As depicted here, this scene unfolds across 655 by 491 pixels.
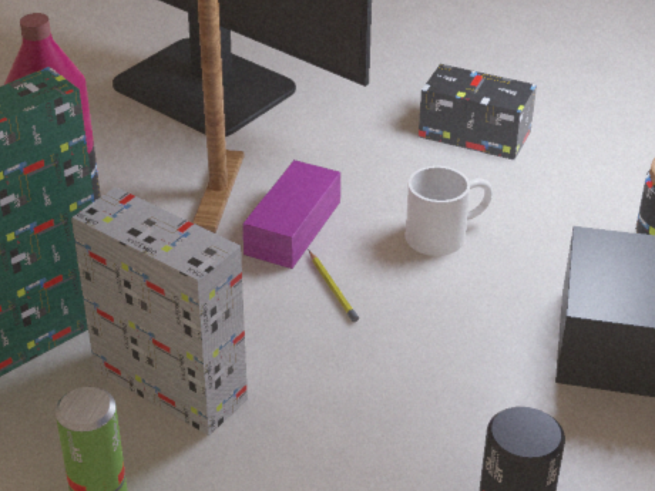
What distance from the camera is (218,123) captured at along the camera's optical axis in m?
1.484

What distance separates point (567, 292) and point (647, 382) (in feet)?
0.384

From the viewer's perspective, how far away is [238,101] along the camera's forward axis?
5.600 ft

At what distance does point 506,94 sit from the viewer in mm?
1603

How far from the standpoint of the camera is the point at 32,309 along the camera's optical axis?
4.246ft

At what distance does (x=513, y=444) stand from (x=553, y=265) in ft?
1.356

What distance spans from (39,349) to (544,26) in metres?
0.941

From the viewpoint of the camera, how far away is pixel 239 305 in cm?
120.3

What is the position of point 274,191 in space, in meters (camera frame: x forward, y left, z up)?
(1.488, 0.063, 0.064)

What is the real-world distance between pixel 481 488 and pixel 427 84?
0.640 metres

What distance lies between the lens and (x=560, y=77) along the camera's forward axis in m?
1.775

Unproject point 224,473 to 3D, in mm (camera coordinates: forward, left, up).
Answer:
(1215, 99, -219)

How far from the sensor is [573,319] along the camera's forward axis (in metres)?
1.258

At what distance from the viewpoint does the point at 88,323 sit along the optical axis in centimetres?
127.7

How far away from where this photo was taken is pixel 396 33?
187.0cm

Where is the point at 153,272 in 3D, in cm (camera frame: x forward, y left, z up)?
(115.8, 16.0, -2.5)
